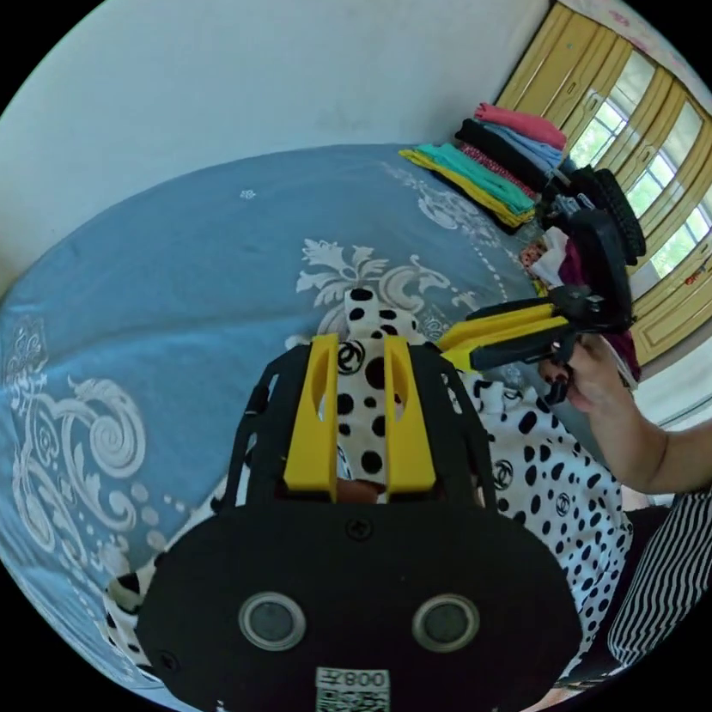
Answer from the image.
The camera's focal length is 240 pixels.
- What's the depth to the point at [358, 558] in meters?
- Close to 0.042 meters.
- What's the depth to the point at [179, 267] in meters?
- Close to 0.188 meters.
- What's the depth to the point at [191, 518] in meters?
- Close to 0.113 meters.
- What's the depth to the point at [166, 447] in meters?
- Close to 0.135 meters.
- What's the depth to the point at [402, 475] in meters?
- Close to 0.065 meters.
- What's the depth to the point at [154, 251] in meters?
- Close to 0.182 meters.
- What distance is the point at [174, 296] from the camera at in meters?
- Around 0.176 meters.
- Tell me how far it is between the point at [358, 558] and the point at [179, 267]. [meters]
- 0.259 meters or so.
